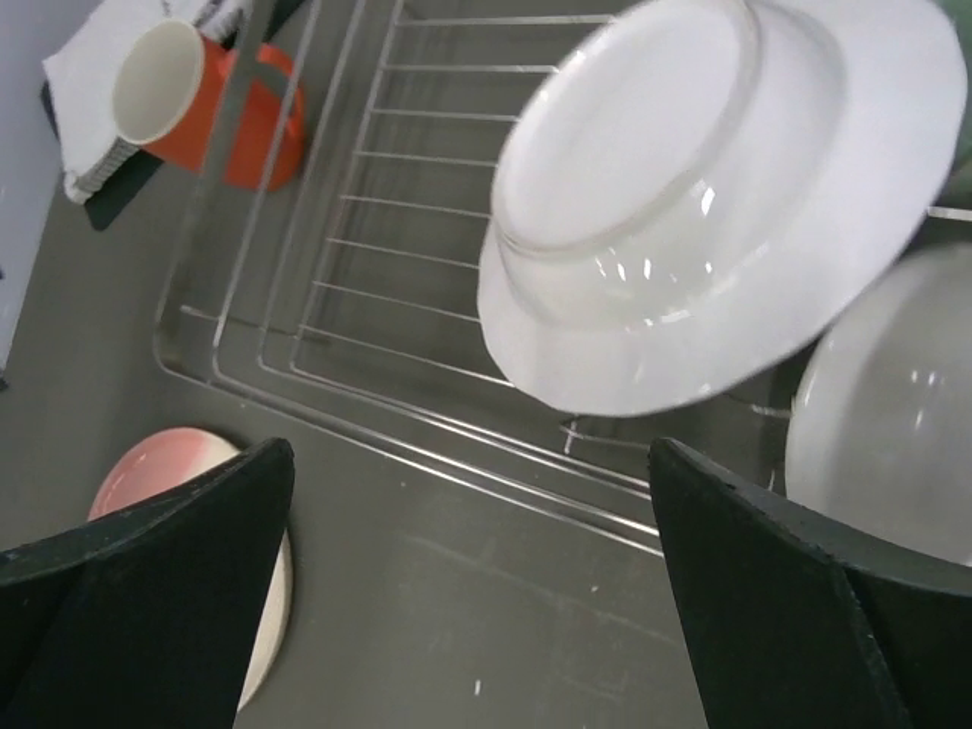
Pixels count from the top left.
end effector lateral offset to the dish rack near 319,299: 11.2 cm left
jaw tips to the white plate near 872,190 forward along the approach axis: 7.4 cm
lateral correction for the orange mug near 173,75: 20.5 cm left
approach-axis distance from the fingertips to the dish rack near 319,299: 22.4 cm
fingertip approach distance the orange mug near 173,75: 32.7 cm
